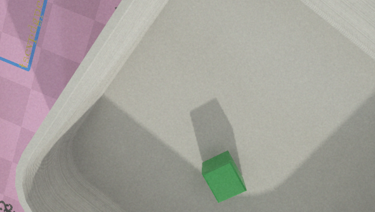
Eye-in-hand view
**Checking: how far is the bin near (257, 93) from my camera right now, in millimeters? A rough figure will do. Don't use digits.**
two hundred twenty-four millimetres

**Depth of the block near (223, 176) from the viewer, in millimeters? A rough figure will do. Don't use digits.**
two hundred ten millimetres

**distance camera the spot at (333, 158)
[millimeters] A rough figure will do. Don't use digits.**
two hundred twenty-nine millimetres

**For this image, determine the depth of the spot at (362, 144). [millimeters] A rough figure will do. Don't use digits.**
two hundred twenty-six millimetres

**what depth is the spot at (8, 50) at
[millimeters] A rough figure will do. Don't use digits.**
two hundred thirty-five millimetres

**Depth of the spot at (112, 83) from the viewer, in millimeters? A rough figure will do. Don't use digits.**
two hundred thirty millimetres

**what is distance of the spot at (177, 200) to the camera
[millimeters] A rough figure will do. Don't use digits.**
two hundred forty-four millimetres

